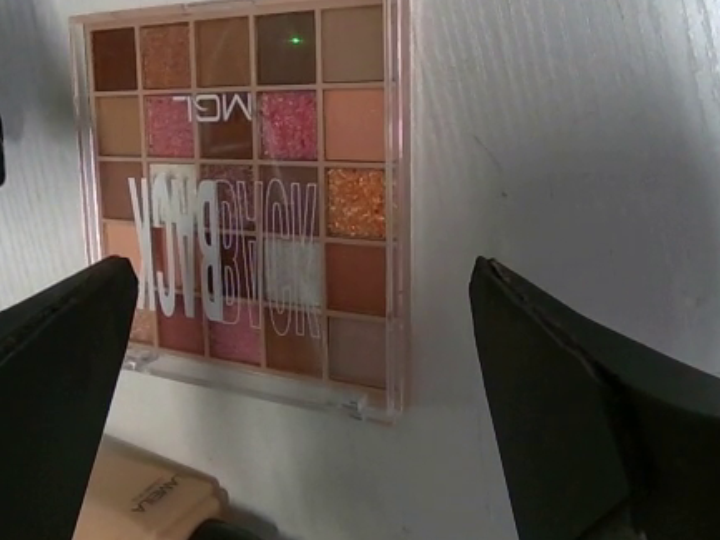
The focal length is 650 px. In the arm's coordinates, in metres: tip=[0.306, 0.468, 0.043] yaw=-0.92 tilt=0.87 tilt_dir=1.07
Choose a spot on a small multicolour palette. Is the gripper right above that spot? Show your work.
Small multicolour palette: pixel (241, 120)
Spot straight below the gripper: (334, 259)
Offset right in the image ≈ -0.027 m
Offset up in the image ≈ 0.034 m
Image right, in the arm's axes = (cos(yaw), sin(yaw)) = (cos(-0.92), sin(-0.92)) = (0.606, -0.796)
Image up, in the arm's axes = (-sin(yaw), cos(yaw)) = (0.796, 0.606)
Move = offset right * image right + offset up * image up = -0.027 * (0.606, -0.796) + 0.034 * (0.796, 0.606) = (0.011, 0.042) m
Target = tip + move = (0.306, 0.468) + (0.011, 0.042) = (0.317, 0.510) m
Length of the move = sqrt(0.011^2 + 0.042^2) = 0.043 m
Lined up (within 0.02 m)? 0.043 >= 0.02, so no
